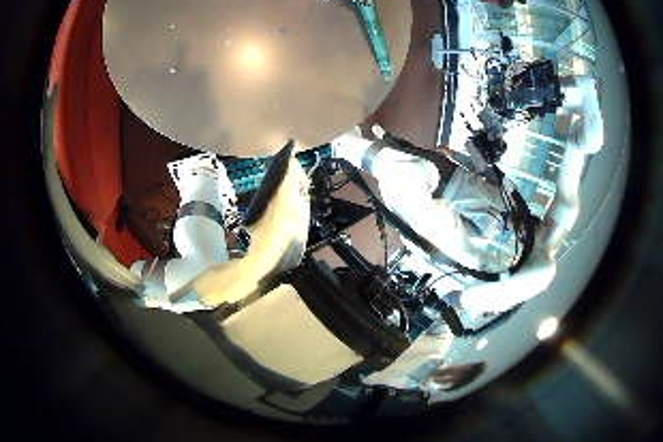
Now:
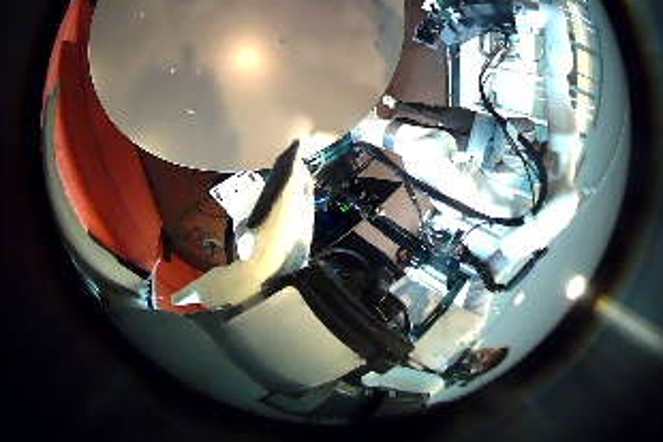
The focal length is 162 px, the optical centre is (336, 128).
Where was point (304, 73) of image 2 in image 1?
[296, 69]
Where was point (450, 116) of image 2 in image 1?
[435, 155]
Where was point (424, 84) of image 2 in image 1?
[415, 122]
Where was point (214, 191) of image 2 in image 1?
[172, 166]
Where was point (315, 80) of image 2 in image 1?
[305, 79]
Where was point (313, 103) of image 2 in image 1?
[297, 102]
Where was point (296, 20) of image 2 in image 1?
[302, 16]
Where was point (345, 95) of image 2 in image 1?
[332, 103]
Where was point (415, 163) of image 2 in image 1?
[391, 187]
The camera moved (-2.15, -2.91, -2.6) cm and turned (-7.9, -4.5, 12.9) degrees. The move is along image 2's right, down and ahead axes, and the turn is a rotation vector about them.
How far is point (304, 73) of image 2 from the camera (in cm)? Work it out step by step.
Same point in image 1: (296, 69)
Lens distortion: small
With the camera's turn undone = (296, 69) rotated by (7.9, 4.5, -12.9) degrees = (292, 54)
Parallax in y = 54 − 73 = -19 px
Pixels from centre = 54 − 128 = -74 px
Depth = (focal length × move down − pixels from centre × move ahead) ÷ parallax = (162 × (-2.91) − (-74) × (-2.6)) ÷ (-19) = (-471.42 − 192.4) ÷ (-19) = -663.82 ÷ (-19) = 34.9 cm
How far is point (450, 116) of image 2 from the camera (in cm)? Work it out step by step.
Same point in image 1: (435, 155)
Lens distortion: too large to triangulate
Depth by eye ≈ 110.3 cm
